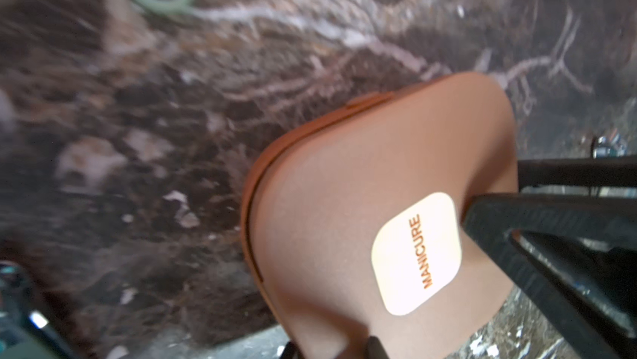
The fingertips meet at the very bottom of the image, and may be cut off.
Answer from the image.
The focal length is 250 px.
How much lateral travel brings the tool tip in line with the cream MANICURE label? 3.1 cm right
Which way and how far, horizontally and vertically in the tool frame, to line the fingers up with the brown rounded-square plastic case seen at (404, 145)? 2.3 cm right / 6.8 cm up
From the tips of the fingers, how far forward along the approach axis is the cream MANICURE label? 1.4 cm
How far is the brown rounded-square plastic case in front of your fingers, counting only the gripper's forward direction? 1.7 cm
